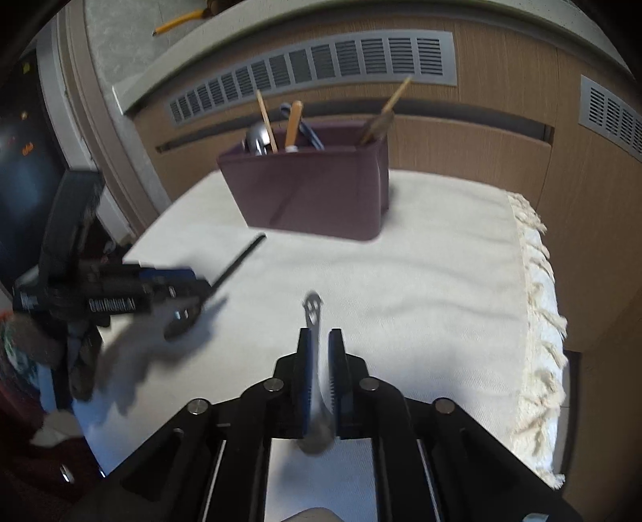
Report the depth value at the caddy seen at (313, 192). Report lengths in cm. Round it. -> around 23 cm
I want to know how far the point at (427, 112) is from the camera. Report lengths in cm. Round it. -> around 27 cm
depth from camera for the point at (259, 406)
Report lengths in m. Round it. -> around 0.07 m
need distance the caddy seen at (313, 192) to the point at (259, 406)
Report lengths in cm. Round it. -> around 20 cm
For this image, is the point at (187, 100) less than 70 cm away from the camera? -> yep
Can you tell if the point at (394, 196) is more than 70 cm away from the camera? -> nope
